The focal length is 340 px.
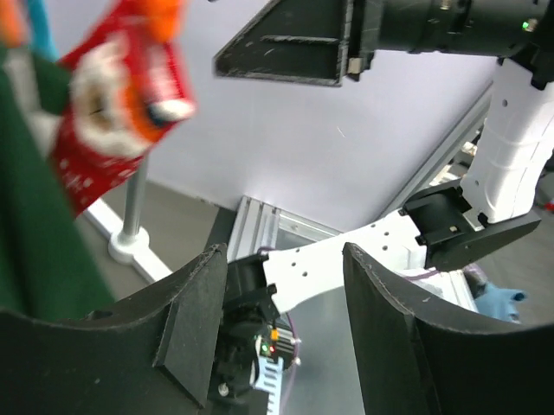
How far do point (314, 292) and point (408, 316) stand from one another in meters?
0.35

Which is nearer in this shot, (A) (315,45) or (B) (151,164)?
(A) (315,45)

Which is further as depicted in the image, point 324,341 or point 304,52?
point 324,341

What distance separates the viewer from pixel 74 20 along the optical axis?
0.54 m

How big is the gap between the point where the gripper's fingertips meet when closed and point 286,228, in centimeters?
57.7

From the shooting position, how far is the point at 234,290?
1.339 feet

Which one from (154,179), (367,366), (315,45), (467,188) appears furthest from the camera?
(154,179)

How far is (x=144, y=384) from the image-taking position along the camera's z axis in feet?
0.22

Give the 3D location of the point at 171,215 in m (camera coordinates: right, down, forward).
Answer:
(-0.205, 0.014, 0.631)

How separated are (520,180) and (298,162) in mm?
397

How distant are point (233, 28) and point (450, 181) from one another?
394 millimetres

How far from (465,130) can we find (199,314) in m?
0.60

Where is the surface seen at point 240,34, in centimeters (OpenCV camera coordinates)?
(-2.4, -10.3, 19.8)

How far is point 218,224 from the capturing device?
0.67 m

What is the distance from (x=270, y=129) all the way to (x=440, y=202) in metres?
0.34

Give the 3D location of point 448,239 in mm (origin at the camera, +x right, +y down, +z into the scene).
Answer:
(190, 35, 382)

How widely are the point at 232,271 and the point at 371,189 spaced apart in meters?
0.39

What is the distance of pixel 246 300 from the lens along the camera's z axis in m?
0.40

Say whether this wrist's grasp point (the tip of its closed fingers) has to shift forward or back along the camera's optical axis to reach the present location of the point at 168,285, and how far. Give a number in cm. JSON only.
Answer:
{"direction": "back", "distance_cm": 5.3}

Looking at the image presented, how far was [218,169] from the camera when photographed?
2.286 ft

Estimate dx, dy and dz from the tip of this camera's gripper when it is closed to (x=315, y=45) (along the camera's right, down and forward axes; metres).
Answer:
(0.019, -0.114, 0.046)

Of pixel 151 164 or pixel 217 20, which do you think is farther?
pixel 151 164

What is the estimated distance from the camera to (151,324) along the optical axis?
0.222 feet

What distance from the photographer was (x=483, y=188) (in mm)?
366

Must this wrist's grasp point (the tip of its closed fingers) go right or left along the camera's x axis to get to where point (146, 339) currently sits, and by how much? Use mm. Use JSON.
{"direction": "left", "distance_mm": 27}

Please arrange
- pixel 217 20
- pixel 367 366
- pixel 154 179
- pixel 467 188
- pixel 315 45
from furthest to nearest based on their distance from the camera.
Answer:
1. pixel 154 179
2. pixel 217 20
3. pixel 467 188
4. pixel 315 45
5. pixel 367 366

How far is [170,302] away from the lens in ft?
0.27
